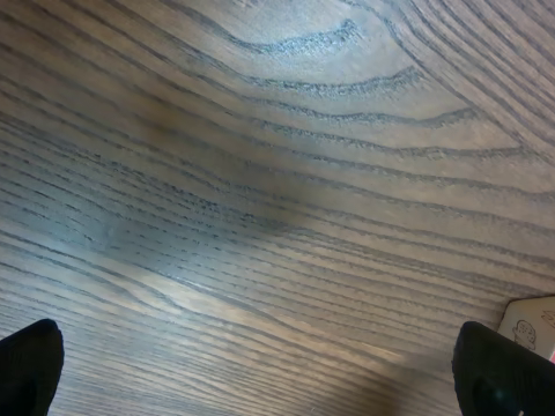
**Question:** Sideways distance, fingertips to the red-faced cube at 547,327? Roughly is fine.
**Answer:** Right: 15 cm.

